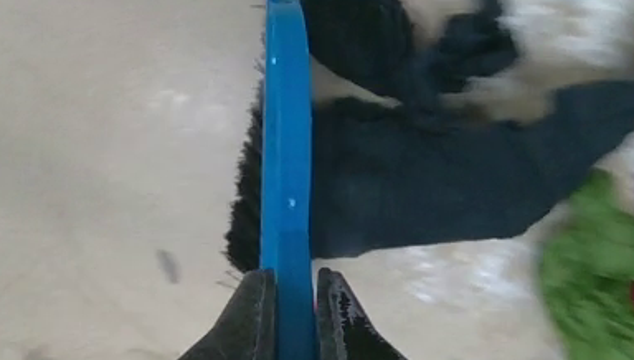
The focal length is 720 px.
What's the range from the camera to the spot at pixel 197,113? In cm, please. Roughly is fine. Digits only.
24
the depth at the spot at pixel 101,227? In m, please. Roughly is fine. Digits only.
0.26
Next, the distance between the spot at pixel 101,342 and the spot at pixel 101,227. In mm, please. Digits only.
50
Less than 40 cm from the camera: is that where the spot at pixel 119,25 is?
yes
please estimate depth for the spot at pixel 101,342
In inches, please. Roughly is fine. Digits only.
11
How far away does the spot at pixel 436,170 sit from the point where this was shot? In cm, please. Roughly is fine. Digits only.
22
